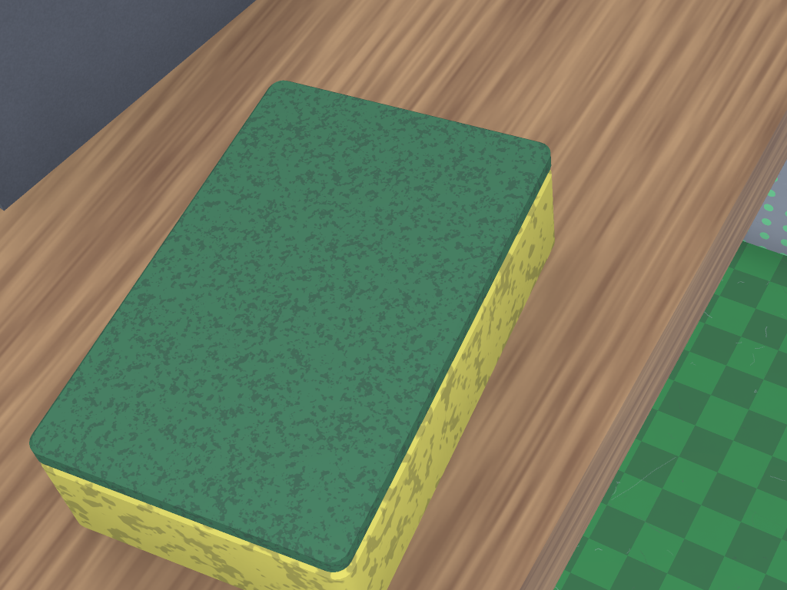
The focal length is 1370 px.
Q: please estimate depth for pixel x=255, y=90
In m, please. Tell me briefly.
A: 0.376 metres from the camera.
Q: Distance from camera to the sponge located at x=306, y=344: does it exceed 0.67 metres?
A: No.
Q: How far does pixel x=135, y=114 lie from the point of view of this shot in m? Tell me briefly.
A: Roughly 0.376 metres.
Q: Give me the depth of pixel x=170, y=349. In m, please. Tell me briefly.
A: Depth: 0.283 metres.
